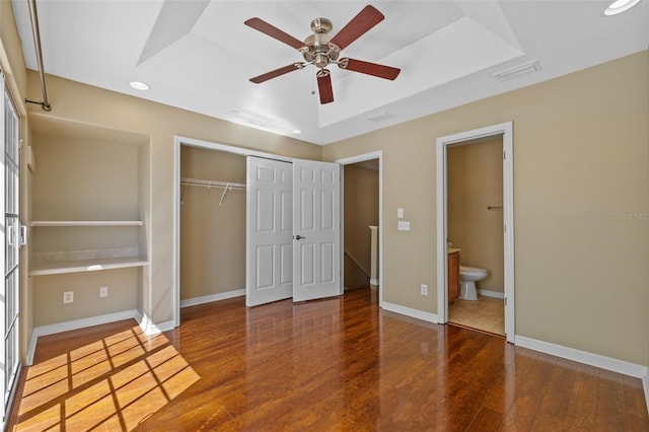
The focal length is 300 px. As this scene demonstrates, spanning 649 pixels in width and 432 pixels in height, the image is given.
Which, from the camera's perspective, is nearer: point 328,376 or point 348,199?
point 328,376

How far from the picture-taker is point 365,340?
3023 millimetres

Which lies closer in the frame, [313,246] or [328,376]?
[328,376]

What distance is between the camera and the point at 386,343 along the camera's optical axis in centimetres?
295

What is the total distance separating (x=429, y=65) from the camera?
112 inches

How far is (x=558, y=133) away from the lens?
8.85 ft

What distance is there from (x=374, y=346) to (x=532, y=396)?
125cm

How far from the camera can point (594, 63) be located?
247 cm

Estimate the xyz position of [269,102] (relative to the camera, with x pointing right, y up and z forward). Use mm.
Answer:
(-651, 1331, 3543)

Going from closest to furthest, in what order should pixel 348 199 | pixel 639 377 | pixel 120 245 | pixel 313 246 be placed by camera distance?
pixel 639 377 < pixel 120 245 < pixel 313 246 < pixel 348 199

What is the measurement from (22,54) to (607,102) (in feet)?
15.4

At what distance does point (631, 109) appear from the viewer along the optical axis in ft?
7.75

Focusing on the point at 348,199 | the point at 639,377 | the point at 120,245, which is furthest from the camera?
the point at 348,199

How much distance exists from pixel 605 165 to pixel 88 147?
201 inches

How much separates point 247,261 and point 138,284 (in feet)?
4.38

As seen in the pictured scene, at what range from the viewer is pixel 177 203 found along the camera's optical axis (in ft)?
11.3

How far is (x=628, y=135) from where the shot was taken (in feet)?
7.77

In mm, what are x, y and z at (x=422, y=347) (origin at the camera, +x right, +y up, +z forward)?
(929, -1246, 2855)

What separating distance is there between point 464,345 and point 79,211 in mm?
4344

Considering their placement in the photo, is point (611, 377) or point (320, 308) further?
point (320, 308)

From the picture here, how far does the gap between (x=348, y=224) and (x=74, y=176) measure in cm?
396

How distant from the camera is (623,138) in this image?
94.0 inches

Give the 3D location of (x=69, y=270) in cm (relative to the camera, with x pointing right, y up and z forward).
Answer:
(-242, -51, 285)
